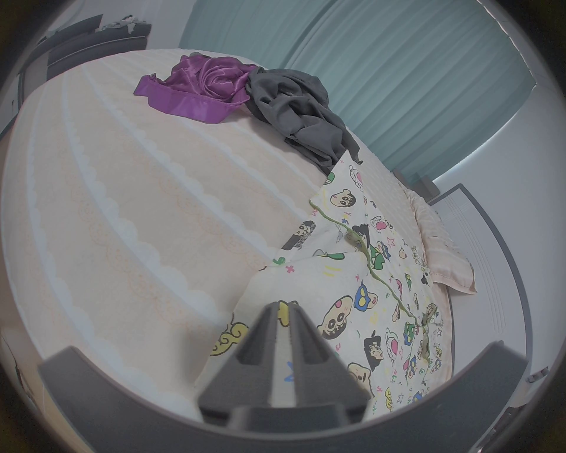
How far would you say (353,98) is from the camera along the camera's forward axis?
3.208 ft

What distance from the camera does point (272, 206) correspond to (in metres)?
0.185

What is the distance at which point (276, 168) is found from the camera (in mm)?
225

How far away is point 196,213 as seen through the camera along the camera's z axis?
5.20 inches

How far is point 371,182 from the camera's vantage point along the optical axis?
18.96 inches

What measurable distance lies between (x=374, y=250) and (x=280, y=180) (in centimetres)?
20.1

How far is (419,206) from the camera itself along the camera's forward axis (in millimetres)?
693

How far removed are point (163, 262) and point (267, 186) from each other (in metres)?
0.146

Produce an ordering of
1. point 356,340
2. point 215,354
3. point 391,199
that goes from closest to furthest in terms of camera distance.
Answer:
point 215,354, point 356,340, point 391,199

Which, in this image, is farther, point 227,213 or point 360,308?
point 360,308

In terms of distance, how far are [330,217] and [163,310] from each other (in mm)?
223

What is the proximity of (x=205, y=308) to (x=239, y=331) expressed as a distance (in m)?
0.031

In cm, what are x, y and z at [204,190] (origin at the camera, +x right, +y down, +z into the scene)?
(-8.1, -3.7, 14.7)

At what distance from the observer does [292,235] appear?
17.8cm

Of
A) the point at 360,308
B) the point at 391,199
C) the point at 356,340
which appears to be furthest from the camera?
the point at 391,199

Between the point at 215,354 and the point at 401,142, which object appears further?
the point at 401,142

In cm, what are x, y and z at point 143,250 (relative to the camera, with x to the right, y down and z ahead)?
(-10.8, 1.9, 9.3)

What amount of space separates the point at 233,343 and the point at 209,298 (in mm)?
38

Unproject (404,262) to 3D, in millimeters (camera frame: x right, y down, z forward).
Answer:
(302, 89, 306)

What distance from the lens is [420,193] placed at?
3.736 ft

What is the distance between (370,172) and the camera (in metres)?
0.553

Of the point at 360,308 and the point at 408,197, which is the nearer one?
the point at 360,308

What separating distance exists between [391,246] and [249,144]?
0.370 metres
